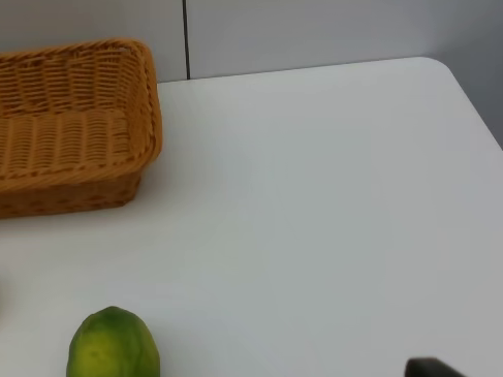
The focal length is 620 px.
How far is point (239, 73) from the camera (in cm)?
68.1
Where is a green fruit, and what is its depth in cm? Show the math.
Location: (114, 372)
Edge pixels: (66, 372), (159, 372)
Size in pixels = 159 - 66 = 93 px
Physical size ≈ 5.7 cm
Depth = focal length * physical size / size in pixels = 620 * 5.7 / 93 = 38.0 cm
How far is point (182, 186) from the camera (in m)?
0.563
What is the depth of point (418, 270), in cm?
47.3
